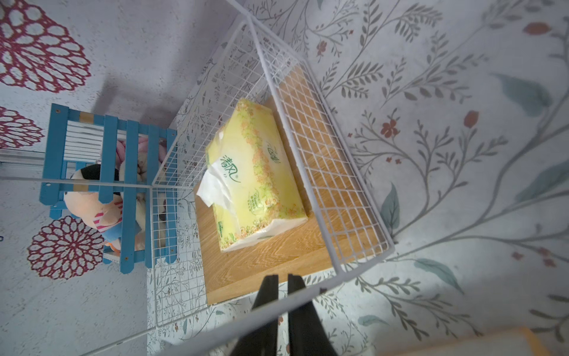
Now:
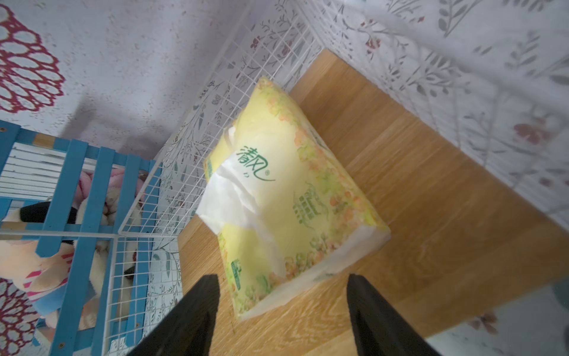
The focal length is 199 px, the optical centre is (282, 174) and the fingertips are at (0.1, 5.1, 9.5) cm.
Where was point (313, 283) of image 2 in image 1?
[263, 238]
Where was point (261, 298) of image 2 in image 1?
[231, 243]
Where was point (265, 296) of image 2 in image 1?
[233, 243]
